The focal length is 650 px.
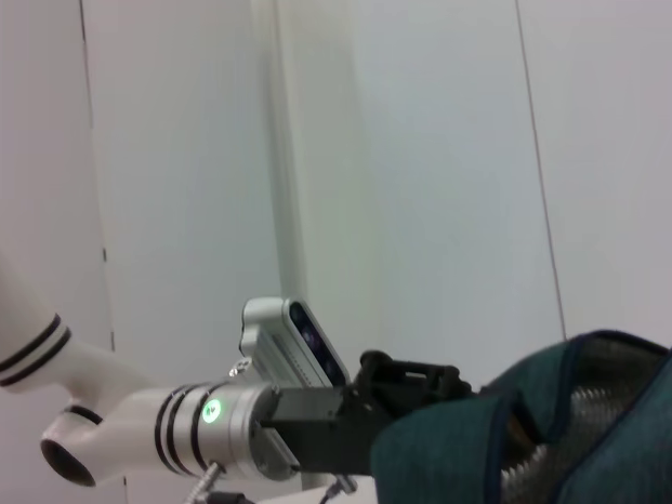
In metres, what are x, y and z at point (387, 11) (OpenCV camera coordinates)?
(0.077, -0.358, 0.978)

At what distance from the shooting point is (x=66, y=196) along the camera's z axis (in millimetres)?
1415

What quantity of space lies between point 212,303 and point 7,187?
487 millimetres

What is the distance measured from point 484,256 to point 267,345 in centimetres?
46.6

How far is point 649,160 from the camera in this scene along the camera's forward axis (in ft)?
2.010

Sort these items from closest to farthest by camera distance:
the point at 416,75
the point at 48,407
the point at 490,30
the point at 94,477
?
the point at 94,477
the point at 490,30
the point at 416,75
the point at 48,407

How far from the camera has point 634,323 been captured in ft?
2.100

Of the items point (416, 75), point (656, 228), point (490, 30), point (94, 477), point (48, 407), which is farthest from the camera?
point (48, 407)

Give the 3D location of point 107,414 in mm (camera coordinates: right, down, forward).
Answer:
(-152, 109, 444)

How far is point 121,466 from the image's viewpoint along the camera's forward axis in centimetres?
42.4

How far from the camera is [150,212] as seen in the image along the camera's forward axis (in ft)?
4.697

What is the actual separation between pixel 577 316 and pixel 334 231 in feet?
1.932

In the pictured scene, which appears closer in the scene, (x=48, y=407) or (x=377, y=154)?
(x=377, y=154)

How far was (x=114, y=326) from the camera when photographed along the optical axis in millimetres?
1404

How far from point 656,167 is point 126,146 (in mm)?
1123

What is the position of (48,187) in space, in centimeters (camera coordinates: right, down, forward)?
(-60.9, -13.6, 141.0)

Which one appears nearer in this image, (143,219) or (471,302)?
(471,302)

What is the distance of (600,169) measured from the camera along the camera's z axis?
66.3 cm

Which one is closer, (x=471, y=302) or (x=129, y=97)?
(x=471, y=302)

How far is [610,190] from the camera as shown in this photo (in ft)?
2.142

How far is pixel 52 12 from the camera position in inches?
55.69

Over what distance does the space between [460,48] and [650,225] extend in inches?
13.75

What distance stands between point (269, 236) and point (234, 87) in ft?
1.107
